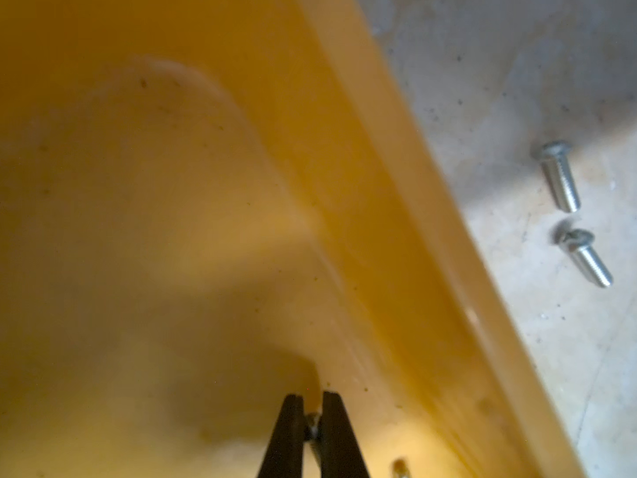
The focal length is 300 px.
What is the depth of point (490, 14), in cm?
9.6
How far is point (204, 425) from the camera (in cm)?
10.4
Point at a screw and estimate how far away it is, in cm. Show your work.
Position in the image: (552, 154)
Edge pixels: (547, 143), (579, 207)
Size in the image = √((579 - 547)² + (207 - 143)²) = 72 px
Actual size ≈ 2.4 cm
Depth = focal length × actual size / size in the image = 300 × 2.4 / 72 = 10.0 cm
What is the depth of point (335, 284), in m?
0.101
